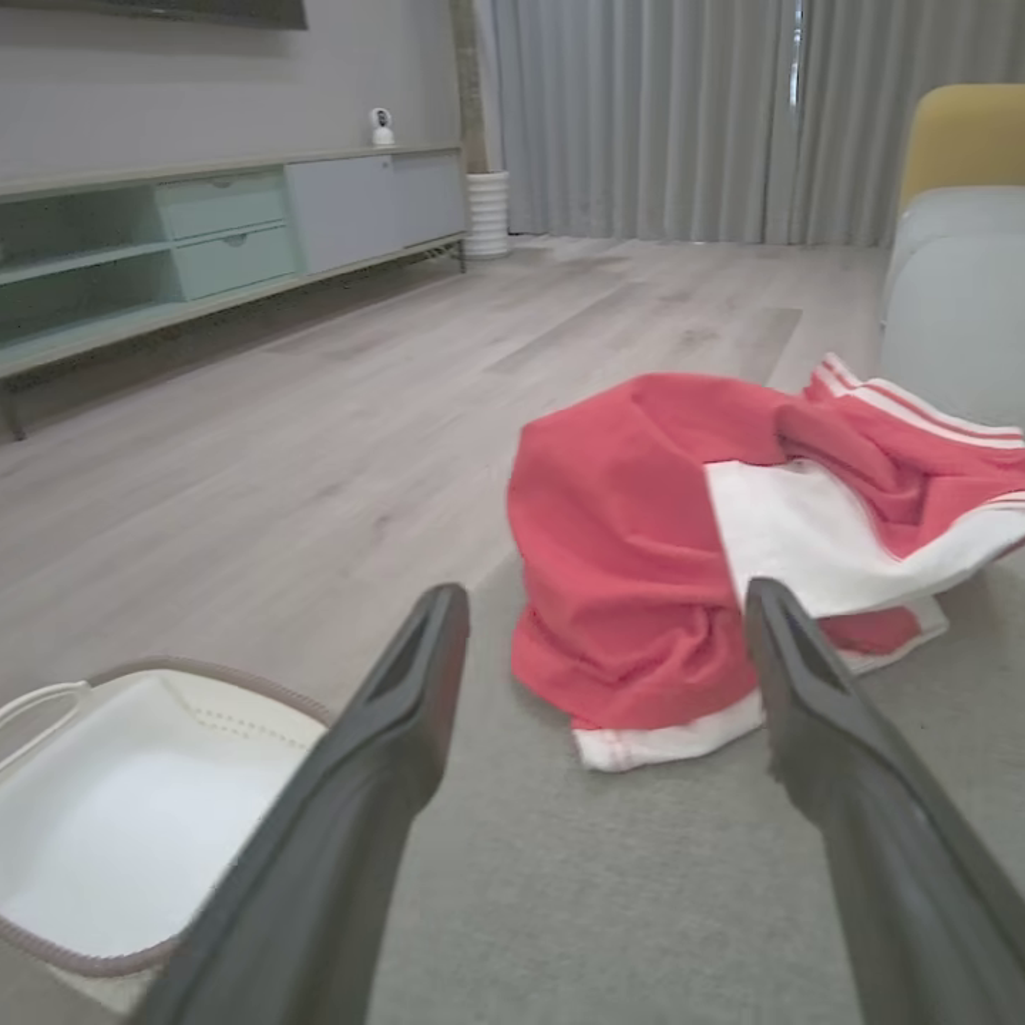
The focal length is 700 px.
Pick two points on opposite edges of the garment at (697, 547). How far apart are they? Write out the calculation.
Real size ≈ 22.9 cm
Edges: (514, 640), (956, 417)
Apparent size = sqrt((956 - 514)^2 + (640 - 417)^2) = 495 px
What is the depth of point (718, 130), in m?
3.38
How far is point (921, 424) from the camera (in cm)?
33.1
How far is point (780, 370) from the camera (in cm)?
179.9
